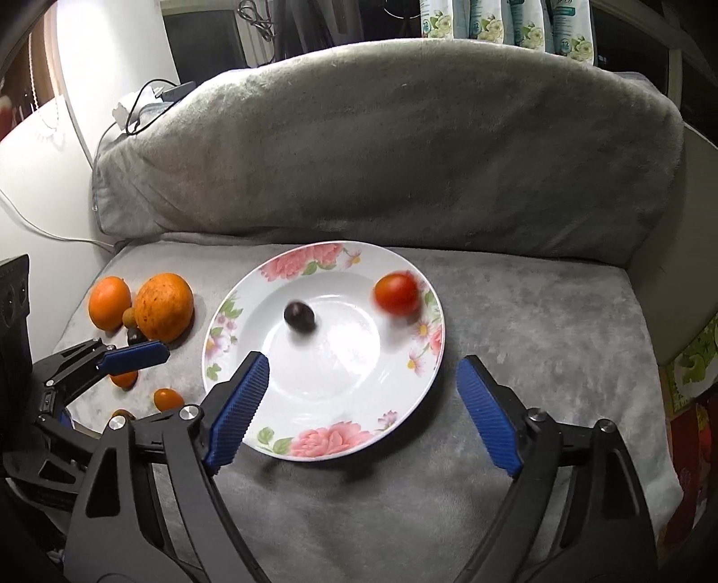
- Can you tell if pixel column 233, row 217 is closer to the camera than the dark plum at pixel column 299, row 317? (Y/N)
- N
- distance camera the red tomato at pixel column 397, row 294
A rough figure will do.
- 7 in
- What's the camera's distance to the big grey cushion at pixel column 382, row 148? A rough figure will do.
- 8 in
- does pixel column 508, row 107 sit further than 4 in away from the lens
(Y/N)
- Y
- I want to know how far pixel column 417, row 450 is from the camera. A rough figure will do.
- 6 in
- When you look at this picture and think about how far things are from the camera, which would you say is nearer, pixel column 359, row 85 or pixel column 194, row 117?
- pixel column 359, row 85
- the camera and pixel column 558, row 332 less than 4 in apart? (Y/N)
- N
- Please tell me the depth of pixel column 577, row 359 as seen from the camera. A rough figure will do.
- 6 in
